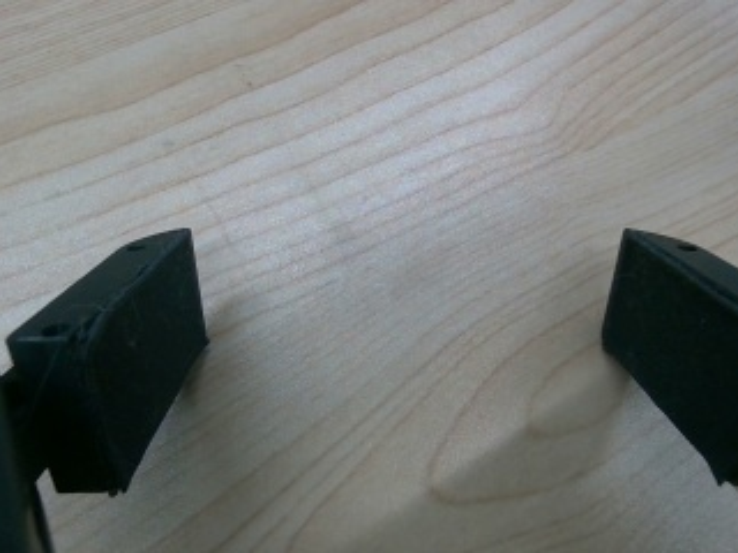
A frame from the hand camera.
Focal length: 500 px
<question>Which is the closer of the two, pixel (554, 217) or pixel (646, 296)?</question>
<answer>Pixel (646, 296)</answer>
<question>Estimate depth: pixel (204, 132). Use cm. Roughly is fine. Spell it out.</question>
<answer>Twelve centimetres</answer>
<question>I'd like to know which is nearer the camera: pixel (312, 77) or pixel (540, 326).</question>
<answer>Pixel (540, 326)</answer>
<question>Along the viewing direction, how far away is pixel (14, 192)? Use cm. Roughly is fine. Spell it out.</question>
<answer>Eleven centimetres</answer>
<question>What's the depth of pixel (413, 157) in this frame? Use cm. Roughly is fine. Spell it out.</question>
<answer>Twelve centimetres</answer>
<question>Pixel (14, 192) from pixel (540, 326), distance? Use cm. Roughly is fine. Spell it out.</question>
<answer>Twelve centimetres</answer>
